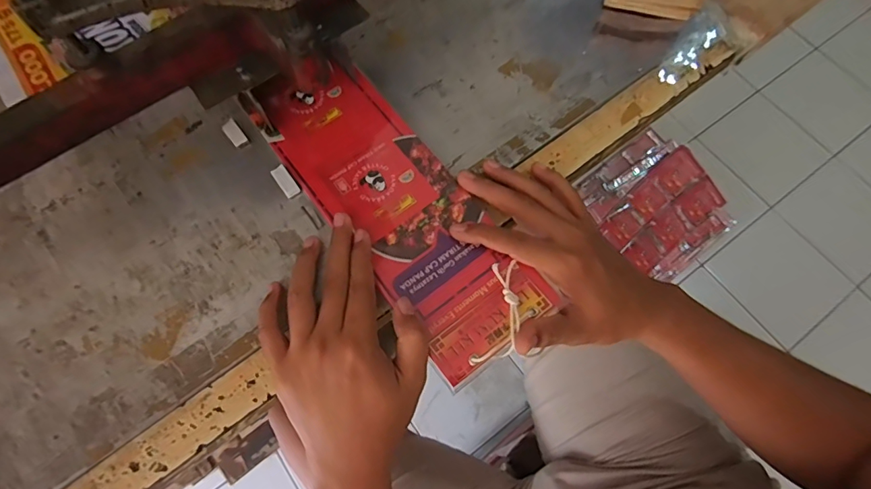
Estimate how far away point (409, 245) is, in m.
0.372
